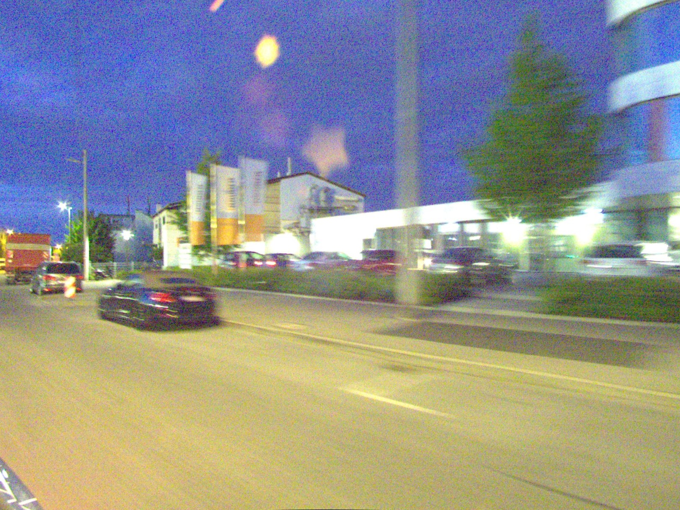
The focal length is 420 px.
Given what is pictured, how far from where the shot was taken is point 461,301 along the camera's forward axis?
1257 cm

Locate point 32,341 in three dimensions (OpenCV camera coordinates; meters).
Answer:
(-6.10, 1.67, 8.26)

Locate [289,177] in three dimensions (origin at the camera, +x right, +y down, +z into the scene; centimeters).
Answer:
(-678, -997, 5611)

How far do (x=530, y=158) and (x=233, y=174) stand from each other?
50.0 feet

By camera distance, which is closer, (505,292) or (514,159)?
(505,292)

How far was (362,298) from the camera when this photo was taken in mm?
14009

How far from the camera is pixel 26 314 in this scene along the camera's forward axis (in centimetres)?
1311

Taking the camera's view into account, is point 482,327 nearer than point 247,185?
Yes

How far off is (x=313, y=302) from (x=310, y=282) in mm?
1605

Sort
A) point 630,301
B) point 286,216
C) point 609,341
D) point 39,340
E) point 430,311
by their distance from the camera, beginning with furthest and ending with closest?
point 286,216 → point 430,311 → point 630,301 → point 39,340 → point 609,341

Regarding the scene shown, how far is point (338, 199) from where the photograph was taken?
59278 mm

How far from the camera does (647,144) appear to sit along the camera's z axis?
16540mm

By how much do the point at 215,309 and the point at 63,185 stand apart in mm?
9686

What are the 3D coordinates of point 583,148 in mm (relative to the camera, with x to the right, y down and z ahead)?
(7374, -3128, 13058)

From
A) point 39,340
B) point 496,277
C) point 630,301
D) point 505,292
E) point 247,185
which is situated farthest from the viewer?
point 247,185

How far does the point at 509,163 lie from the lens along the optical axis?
14561 mm

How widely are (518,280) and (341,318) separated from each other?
35.0ft

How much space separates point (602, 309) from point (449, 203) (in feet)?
60.2

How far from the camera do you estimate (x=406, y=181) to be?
1003 centimetres

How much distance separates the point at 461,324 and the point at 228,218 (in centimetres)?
1608

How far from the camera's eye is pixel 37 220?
2956 centimetres

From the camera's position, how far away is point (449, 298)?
12.6 m
